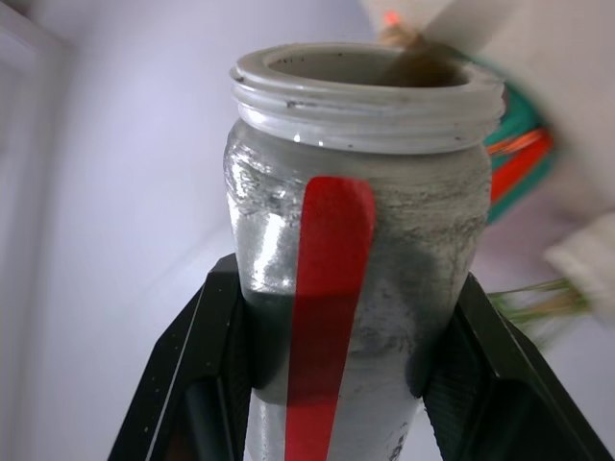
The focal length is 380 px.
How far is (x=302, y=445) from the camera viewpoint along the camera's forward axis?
8.1 centimetres

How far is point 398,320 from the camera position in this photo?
6.3cm

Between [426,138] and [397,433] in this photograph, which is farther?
[397,433]

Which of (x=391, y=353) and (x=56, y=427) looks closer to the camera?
(x=391, y=353)

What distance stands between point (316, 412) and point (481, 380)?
32 millimetres

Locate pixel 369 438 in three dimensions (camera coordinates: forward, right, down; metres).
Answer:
(0.082, 0.014, 0.045)

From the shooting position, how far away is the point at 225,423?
6.2 centimetres

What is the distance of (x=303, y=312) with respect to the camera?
0.062m

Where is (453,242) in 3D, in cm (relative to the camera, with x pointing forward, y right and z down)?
(6.0, 2.3, 0.2)

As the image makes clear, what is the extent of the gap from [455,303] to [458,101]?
1.40 inches

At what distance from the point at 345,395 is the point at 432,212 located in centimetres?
3.8

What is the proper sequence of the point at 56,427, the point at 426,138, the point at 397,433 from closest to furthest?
the point at 426,138 < the point at 397,433 < the point at 56,427

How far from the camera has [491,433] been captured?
0.205 ft

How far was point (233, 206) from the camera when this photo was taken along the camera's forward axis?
0.066 metres

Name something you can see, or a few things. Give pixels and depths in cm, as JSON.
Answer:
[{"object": "jar", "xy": [404, 241], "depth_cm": 5.7}]

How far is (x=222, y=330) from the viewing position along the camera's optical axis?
63 millimetres

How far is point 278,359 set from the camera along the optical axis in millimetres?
69
